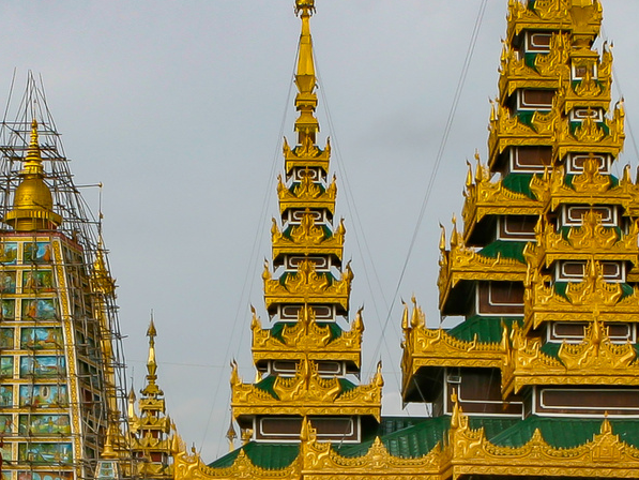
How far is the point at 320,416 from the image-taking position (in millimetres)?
40887

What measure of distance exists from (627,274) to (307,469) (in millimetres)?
8245

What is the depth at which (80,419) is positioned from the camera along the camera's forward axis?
2510 inches

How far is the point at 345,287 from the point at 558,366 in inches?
267

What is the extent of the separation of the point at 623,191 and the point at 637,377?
15.4ft

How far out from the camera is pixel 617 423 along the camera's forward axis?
125 feet

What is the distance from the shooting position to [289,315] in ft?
143

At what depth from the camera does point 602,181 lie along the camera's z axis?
41319mm

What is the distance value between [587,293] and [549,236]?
1860 millimetres

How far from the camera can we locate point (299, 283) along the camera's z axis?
43.4 meters

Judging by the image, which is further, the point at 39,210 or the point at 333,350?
the point at 39,210

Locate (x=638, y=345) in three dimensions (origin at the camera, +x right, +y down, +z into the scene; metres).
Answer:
(6.44, 2.14, 39.81)

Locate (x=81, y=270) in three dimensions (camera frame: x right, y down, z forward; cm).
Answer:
(-838, 107, 6857)

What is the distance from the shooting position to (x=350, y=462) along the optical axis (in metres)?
38.0

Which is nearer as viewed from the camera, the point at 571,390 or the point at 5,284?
the point at 571,390

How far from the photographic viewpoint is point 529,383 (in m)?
38.5

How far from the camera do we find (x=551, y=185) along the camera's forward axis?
1640 inches

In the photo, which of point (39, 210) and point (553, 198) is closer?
point (553, 198)

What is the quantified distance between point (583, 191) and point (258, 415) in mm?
8240

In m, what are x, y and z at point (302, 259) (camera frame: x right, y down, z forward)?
(-0.39, 0.45, 44.15)

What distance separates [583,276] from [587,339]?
6.27ft
